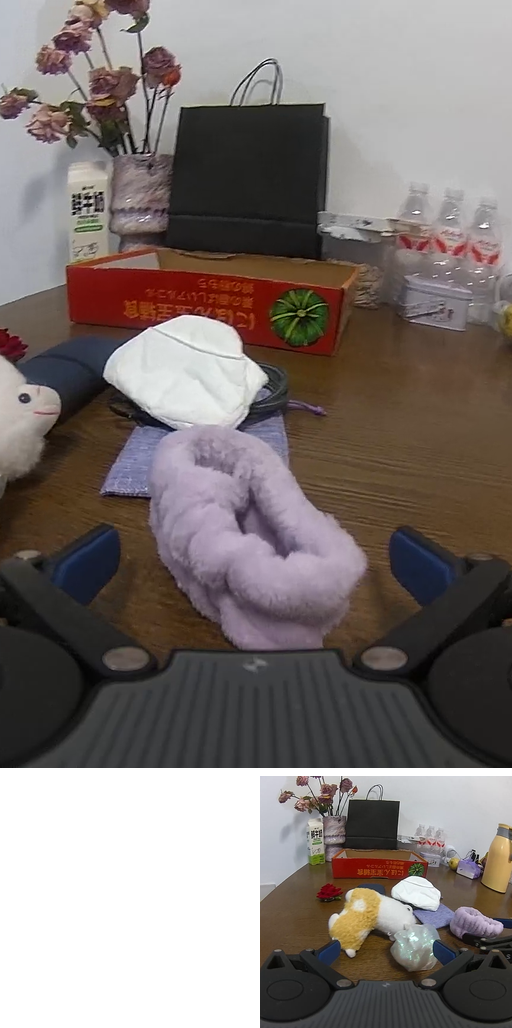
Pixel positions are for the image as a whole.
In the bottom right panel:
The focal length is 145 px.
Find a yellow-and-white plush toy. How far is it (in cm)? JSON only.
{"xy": [364, 917], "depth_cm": 20.1}
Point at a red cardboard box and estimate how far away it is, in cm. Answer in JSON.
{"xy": [379, 867], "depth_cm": 45.8}
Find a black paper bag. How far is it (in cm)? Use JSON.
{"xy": [372, 824], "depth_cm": 61.7}
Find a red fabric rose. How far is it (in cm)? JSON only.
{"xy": [329, 891], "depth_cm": 31.7}
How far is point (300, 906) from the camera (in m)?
0.304
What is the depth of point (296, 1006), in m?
0.037
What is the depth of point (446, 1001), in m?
0.046
